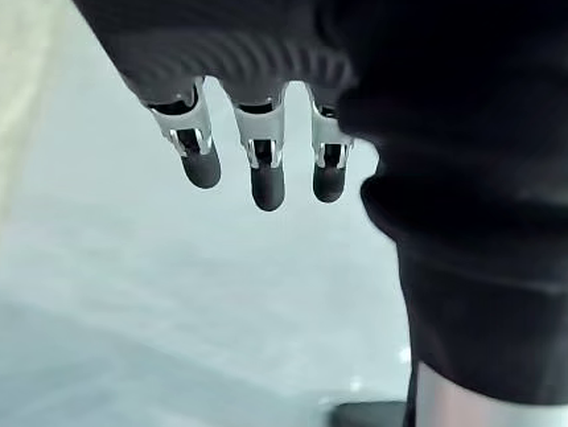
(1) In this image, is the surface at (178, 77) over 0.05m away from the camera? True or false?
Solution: true
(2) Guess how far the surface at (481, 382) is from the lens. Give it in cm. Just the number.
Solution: 5.6
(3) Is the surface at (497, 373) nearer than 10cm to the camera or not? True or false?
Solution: true
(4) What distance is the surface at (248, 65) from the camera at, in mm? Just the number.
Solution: 77
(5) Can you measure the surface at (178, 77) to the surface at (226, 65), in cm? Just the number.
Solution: 1.4
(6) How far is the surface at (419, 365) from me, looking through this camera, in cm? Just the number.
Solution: 6.6
